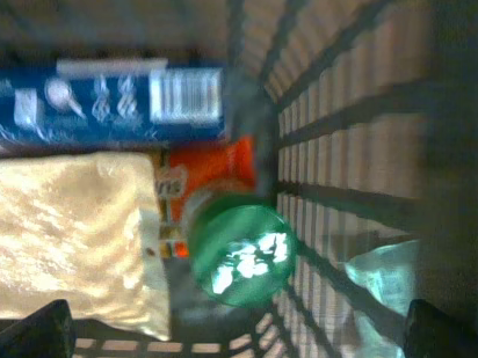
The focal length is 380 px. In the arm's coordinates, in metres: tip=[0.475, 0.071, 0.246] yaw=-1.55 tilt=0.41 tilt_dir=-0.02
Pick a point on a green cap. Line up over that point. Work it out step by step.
Green cap: pixel (243, 242)
Where the gripper would land: (238, 239)
Gap right in the image ≈ 0.002 m
Gap up in the image ≈ -0.002 m
Image right, in the arm's axes = (cos(yaw), sin(yaw)) = (cos(-1.55), sin(-1.55)) = (0.021, -1.000)
Image up, in the arm's axes = (-sin(yaw), cos(yaw)) = (1.000, 0.021)
Move = gap right · image right + gap up · image up = 0.002 · (0.021, -1.000) + (-0.002) · (1.000, 0.021) = (-0.002, -0.002) m
Target = tip + move = (0.475, 0.071) + (-0.002, -0.002) = (0.473, 0.069) m
Distance to move = √((-0.002)² + (-0.002)²) = 0.003 m
Already lined up (within 0.02 m)? 0.003 < 0.02, so yes
